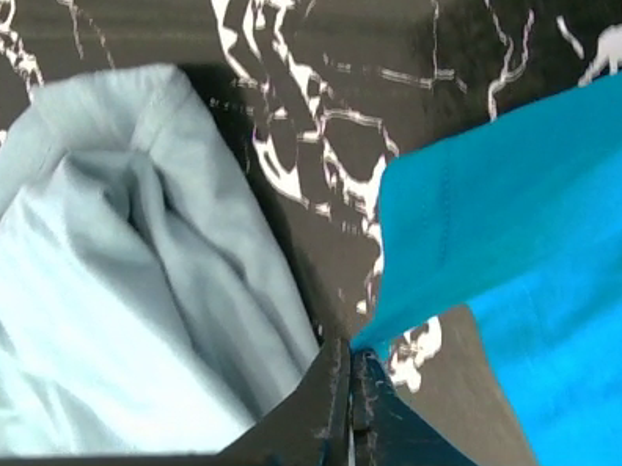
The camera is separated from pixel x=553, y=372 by 19.4 cm.
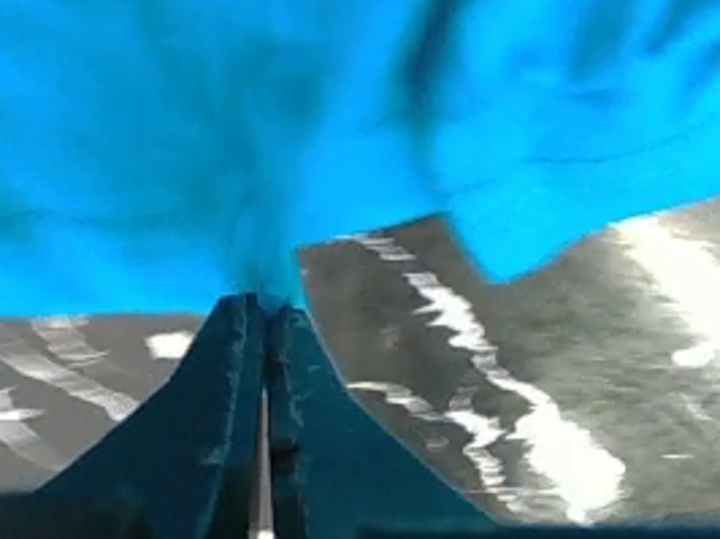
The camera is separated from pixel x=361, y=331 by 18.2 cm.
